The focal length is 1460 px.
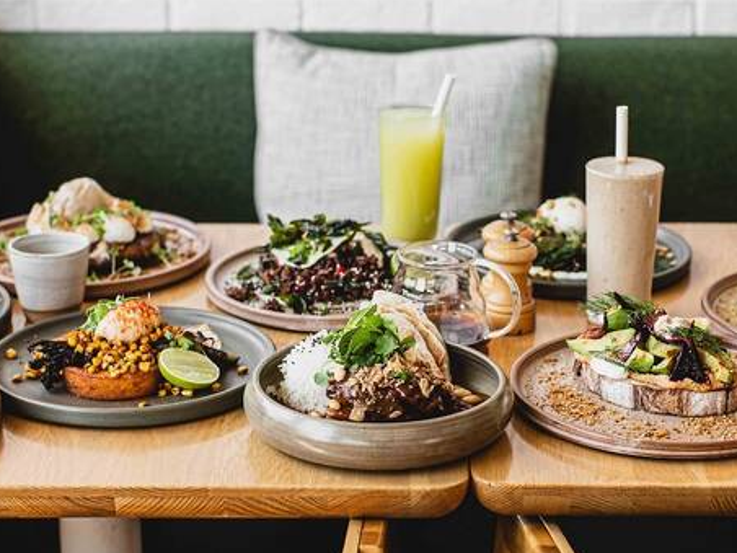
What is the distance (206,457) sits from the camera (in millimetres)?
1562

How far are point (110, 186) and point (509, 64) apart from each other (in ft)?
2.93

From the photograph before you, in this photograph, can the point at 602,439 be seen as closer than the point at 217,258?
Yes

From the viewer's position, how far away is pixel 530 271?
6.73 feet

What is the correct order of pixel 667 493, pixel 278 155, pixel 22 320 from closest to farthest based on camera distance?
1. pixel 667 493
2. pixel 22 320
3. pixel 278 155

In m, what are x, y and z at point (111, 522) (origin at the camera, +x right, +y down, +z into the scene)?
(-0.32, 0.30, 1.82)

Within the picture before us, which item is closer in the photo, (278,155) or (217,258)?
(217,258)

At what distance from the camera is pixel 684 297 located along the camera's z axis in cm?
204

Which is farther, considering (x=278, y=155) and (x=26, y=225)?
(x=278, y=155)

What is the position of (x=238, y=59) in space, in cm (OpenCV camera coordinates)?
(-28, -46, 312)

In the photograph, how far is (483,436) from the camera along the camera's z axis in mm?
1528

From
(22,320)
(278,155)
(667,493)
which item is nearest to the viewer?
(667,493)

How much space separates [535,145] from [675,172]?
13.3 inches

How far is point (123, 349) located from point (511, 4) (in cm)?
179

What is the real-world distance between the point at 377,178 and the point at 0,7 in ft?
3.30

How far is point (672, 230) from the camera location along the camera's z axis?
2310 millimetres

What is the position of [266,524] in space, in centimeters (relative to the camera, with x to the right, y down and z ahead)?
(-18, 44, 259)

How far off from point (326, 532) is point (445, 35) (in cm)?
117

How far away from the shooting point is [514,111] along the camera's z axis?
2.94m

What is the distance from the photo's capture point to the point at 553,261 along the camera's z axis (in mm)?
2094

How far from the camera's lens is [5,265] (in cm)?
218

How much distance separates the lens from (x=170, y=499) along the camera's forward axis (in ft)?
4.89

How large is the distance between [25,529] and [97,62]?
3.42ft
